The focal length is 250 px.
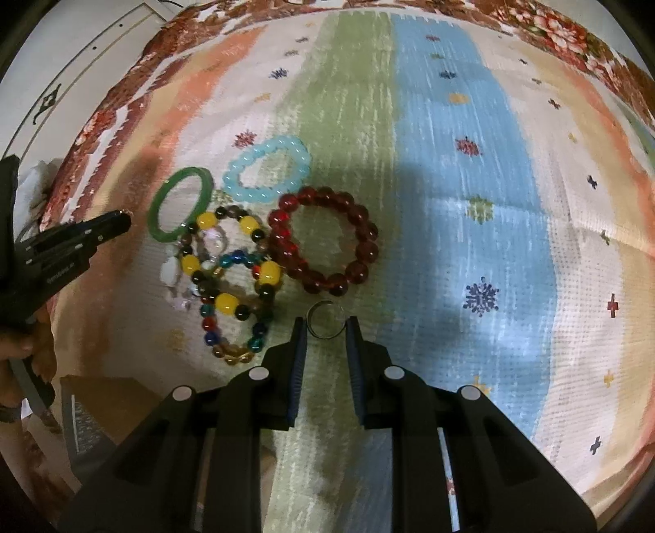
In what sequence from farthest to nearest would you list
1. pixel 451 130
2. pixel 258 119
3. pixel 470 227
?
1. pixel 258 119
2. pixel 451 130
3. pixel 470 227

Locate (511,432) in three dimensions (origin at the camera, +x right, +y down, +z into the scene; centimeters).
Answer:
(4.9, 4.5, 4.2)

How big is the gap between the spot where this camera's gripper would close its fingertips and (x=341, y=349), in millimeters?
13

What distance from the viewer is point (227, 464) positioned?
4.1 centimetres

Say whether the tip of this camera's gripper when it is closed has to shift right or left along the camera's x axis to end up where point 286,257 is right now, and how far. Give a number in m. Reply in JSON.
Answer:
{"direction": "left", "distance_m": 0.026}

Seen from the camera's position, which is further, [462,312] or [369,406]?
[462,312]

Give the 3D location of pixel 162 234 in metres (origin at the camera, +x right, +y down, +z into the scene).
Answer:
(-0.143, -0.027, 0.182)

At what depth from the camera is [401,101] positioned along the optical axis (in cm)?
18.2

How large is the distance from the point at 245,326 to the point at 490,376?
5.90 inches

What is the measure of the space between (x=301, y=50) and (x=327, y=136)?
0.193 metres

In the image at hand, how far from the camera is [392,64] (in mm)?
204

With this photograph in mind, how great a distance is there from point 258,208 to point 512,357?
195 millimetres

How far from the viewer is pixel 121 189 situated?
22.1 cm

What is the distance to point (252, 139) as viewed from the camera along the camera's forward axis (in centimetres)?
19.6

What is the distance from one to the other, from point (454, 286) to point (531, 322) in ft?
0.198

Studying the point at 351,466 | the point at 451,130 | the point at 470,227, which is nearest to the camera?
the point at 351,466

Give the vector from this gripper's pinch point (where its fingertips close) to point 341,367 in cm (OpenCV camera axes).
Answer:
(0.6, 2.0, 0.1)

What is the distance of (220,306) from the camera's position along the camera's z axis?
0.138 metres

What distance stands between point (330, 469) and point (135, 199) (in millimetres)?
299

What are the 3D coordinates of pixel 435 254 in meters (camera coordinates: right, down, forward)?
(0.064, -0.006, 0.140)

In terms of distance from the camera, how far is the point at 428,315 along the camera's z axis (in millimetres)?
131

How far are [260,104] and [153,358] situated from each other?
0.249 m

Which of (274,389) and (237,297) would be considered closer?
(274,389)

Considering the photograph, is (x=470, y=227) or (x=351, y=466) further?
(x=470, y=227)

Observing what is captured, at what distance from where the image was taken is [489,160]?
5.94 inches

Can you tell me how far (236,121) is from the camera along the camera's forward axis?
20.8cm

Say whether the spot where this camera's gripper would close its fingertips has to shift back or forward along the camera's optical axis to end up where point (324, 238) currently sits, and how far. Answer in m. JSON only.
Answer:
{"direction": "forward", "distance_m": 0.027}
